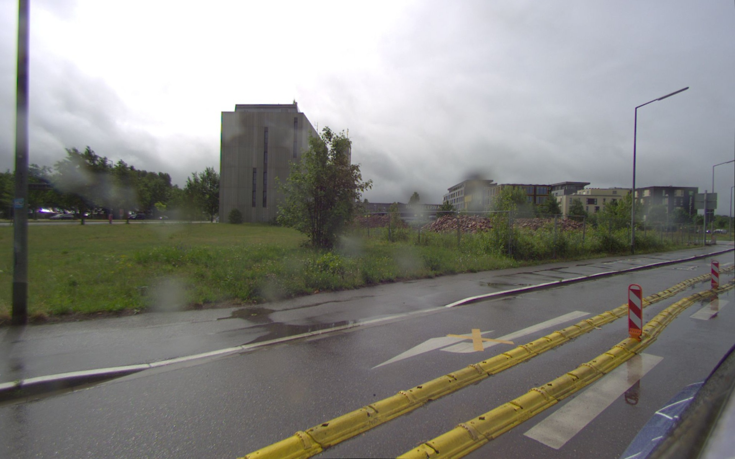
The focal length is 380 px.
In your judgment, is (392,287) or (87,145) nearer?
(392,287)

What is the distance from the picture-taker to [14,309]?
5168 millimetres

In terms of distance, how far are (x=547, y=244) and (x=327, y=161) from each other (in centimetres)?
1035

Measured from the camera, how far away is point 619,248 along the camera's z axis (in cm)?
2154

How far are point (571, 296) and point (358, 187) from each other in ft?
34.4

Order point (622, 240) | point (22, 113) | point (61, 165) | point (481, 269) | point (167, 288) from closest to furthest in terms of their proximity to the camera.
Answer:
point (22, 113) → point (167, 288) → point (481, 269) → point (622, 240) → point (61, 165)

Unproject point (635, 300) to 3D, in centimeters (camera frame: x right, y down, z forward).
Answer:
(533, 142, 742)

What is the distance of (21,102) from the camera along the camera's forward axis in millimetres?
4884

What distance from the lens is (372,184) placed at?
16.7 meters

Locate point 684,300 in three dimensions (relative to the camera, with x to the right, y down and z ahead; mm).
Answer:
(6272, 1410, 7413)

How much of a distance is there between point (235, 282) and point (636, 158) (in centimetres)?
2386

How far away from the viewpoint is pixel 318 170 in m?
16.2

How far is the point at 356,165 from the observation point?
16.4 m

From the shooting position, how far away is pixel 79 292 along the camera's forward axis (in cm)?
621

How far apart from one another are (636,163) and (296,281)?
2272cm

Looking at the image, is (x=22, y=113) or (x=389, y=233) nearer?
(x=22, y=113)

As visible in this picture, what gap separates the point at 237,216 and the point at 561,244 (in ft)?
225

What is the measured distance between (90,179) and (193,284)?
5566 centimetres

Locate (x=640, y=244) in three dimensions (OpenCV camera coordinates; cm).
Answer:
(1779, 122, 2433)

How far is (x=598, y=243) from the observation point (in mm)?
19773

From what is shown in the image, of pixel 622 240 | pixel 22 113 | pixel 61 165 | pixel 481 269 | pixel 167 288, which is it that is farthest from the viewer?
pixel 61 165

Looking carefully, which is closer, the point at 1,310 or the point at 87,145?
the point at 1,310

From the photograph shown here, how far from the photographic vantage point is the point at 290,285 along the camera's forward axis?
25.1 ft
